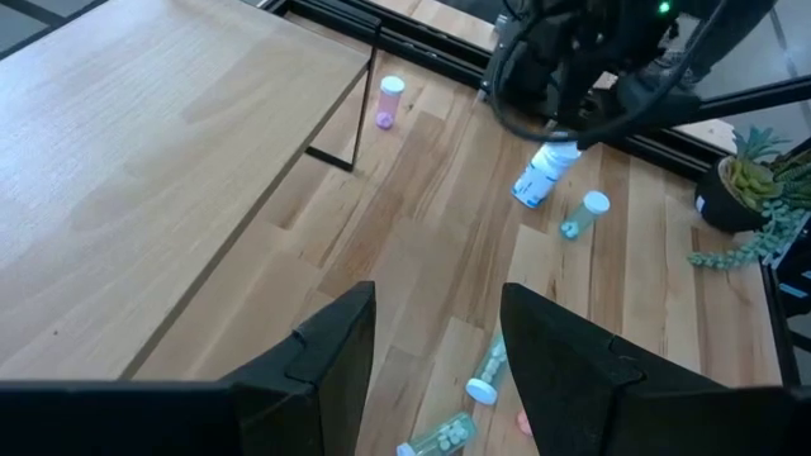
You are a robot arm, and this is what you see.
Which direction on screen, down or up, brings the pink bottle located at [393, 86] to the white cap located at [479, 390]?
down
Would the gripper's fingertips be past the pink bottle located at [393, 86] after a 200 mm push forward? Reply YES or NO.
NO.
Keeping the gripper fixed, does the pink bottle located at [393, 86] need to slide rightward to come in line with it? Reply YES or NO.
YES.
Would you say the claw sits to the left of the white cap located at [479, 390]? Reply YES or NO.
YES.
